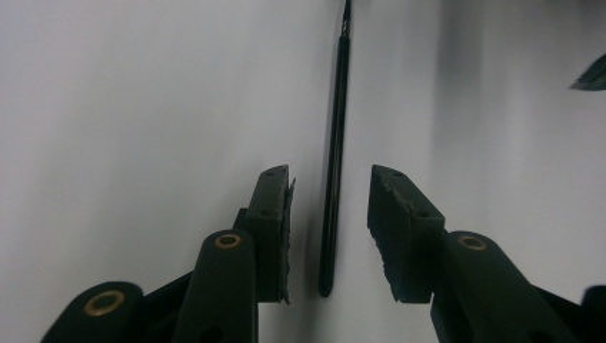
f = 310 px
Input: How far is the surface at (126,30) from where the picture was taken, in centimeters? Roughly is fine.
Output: The depth of the surface at (126,30) is 14 cm.
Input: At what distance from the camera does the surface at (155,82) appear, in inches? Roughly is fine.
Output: The camera is separated from the surface at (155,82) by 5 in.
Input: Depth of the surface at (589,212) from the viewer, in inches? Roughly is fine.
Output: The distance from the camera to the surface at (589,212) is 6 in.
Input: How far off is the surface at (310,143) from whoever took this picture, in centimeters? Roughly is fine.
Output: In camera coordinates, the surface at (310,143) has a depth of 13 cm.
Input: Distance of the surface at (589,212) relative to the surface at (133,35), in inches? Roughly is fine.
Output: The surface at (133,35) and the surface at (589,212) sit about 9 in from each other.
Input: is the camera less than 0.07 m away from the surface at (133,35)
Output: no
